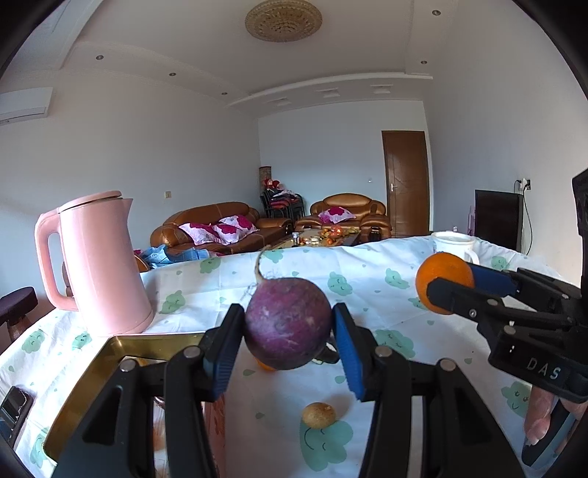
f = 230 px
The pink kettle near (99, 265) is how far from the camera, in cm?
24 cm
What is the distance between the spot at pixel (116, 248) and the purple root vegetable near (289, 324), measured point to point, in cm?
31 cm
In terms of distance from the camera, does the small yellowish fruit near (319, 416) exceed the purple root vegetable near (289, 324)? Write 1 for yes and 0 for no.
1
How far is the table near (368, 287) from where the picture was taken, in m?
0.41 m
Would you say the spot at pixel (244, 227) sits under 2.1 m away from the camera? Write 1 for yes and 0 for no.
0
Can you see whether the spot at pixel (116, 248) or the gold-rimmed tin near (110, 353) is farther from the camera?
The spot at pixel (116, 248)
